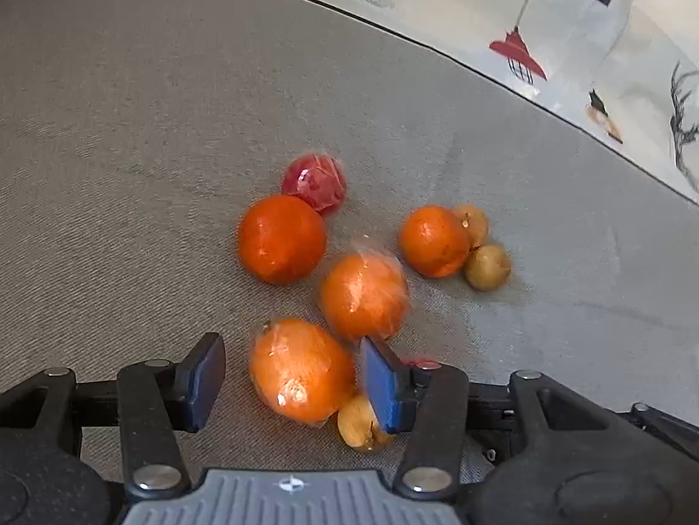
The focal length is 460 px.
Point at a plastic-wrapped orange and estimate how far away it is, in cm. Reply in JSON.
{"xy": [302, 371], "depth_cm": 16.2}
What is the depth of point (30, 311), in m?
0.156
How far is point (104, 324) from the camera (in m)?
0.167
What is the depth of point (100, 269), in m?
0.176
